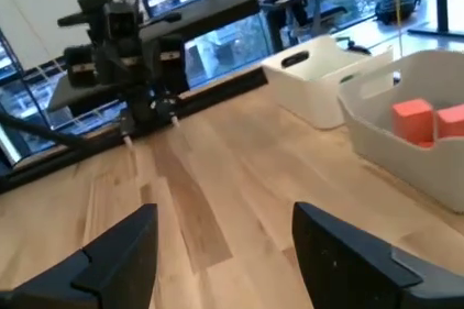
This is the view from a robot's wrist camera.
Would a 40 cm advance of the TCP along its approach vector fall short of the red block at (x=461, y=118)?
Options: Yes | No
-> No
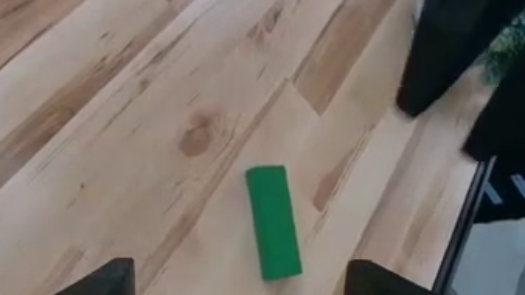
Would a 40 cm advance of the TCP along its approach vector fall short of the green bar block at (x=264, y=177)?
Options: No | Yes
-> No
